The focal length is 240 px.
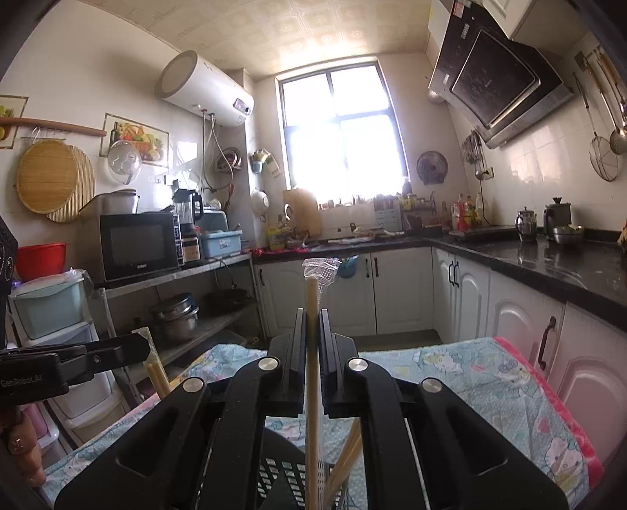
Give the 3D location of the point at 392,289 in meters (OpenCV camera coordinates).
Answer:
(0.529, 0.204, 1.505)

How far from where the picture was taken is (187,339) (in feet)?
3.396

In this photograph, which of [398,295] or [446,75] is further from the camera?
[398,295]

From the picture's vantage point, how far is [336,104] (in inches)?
81.23

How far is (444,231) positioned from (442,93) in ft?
3.339

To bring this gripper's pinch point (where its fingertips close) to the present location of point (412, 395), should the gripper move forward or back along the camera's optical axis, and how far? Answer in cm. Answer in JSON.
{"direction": "back", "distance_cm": 6.3}

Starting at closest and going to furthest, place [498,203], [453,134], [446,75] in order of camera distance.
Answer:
1. [446,75]
2. [498,203]
3. [453,134]

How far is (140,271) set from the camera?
798mm

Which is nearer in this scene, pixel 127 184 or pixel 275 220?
pixel 127 184

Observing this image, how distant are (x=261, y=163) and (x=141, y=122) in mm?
1160

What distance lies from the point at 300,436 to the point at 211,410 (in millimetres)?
319

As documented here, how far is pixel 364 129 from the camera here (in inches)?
79.27

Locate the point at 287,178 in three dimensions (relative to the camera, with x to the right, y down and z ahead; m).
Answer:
(-0.224, -0.753, 2.185)

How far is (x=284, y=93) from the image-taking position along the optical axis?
2.202 metres

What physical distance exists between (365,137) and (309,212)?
0.895m

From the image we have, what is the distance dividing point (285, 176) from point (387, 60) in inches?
66.69

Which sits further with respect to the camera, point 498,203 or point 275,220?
point 275,220

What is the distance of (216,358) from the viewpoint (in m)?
0.562

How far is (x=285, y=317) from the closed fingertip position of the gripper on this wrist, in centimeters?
166.4

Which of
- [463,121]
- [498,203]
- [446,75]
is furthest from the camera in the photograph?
[463,121]

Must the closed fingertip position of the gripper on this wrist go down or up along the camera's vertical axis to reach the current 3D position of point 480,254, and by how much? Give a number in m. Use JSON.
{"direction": "up", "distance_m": 0.048}

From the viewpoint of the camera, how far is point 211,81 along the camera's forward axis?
1238mm

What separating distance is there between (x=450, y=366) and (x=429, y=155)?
1.931 m

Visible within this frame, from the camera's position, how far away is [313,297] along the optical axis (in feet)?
0.385

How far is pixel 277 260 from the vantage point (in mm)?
1683

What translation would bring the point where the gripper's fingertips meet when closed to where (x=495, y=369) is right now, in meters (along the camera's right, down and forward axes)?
(0.351, 0.176, 0.192)

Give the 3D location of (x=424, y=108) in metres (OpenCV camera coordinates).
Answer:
(1.058, -1.394, 1.753)
